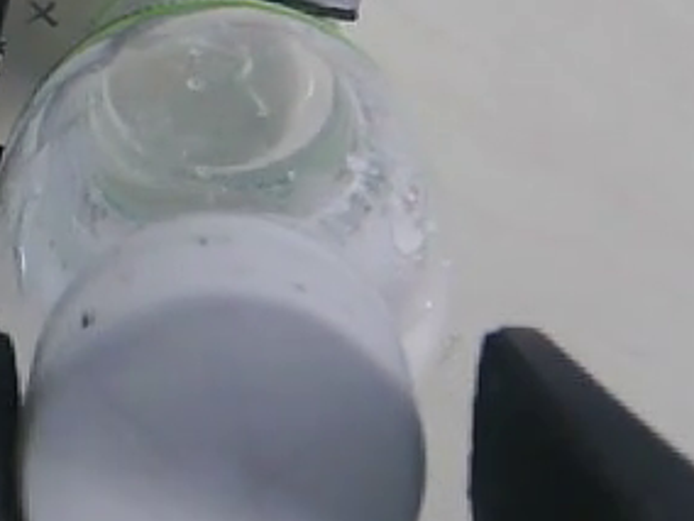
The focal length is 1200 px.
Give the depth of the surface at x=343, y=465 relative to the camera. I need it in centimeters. 10.6 cm
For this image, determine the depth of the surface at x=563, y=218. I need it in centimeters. 36.0 cm
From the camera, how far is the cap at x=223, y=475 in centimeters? 10.5 cm
